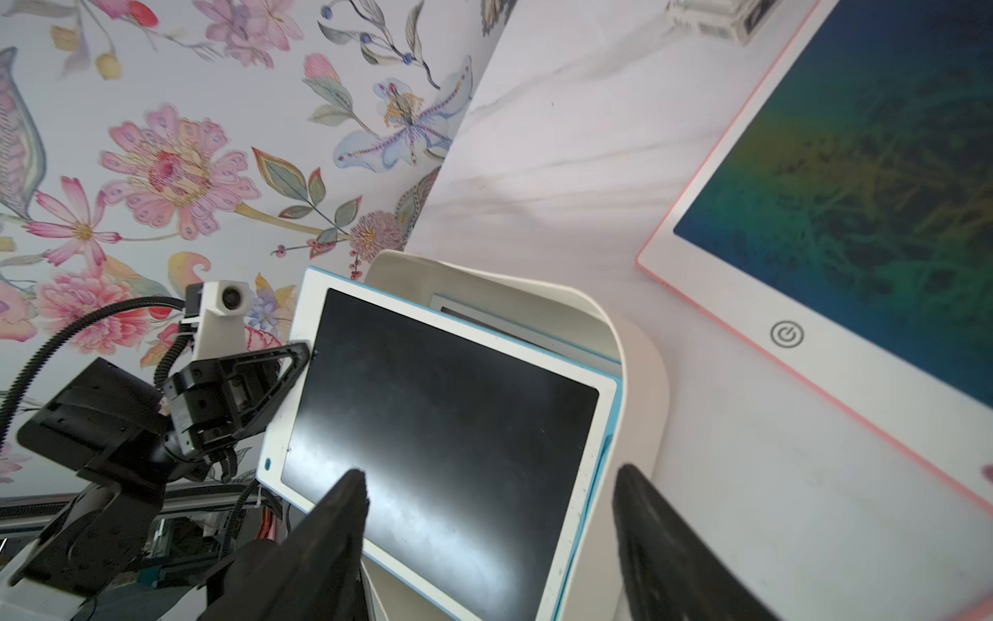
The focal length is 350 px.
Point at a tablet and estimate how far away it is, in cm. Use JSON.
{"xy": [470, 421], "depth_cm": 23.4}
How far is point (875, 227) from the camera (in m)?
0.161
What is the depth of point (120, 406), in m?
0.293
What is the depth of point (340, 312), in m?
0.282
